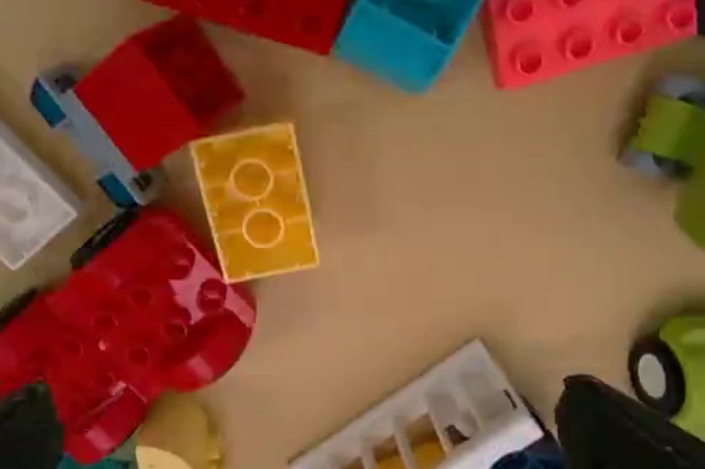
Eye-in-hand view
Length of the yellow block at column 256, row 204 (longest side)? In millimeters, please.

49 mm or so.

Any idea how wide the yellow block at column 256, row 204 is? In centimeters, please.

3.3 cm wide.

